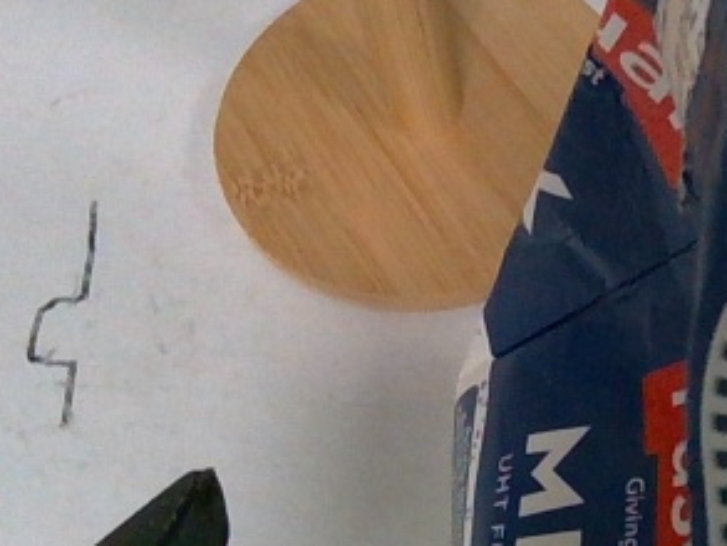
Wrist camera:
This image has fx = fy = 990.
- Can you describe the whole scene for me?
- A round wooden base with an upright post stands on a white surface, next to a dark blue carton with red and white markings. A thin dark line with a bump in it is drawn on the surface to the left. A dark pointed shape pokes in from the bottom edge.
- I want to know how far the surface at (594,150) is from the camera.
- approx. 11.6 cm
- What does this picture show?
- It shows a blue carton and a round wooden stand on a white surface with a dark line drawn on it.
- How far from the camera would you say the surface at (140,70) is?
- approx. 33.9 cm
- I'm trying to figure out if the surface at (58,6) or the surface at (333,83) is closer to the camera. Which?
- the surface at (333,83)
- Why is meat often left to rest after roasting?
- Resting lets the juices settle back through the meat, so less runs out when it is cut.
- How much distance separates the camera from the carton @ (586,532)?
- approx. 11.5 cm
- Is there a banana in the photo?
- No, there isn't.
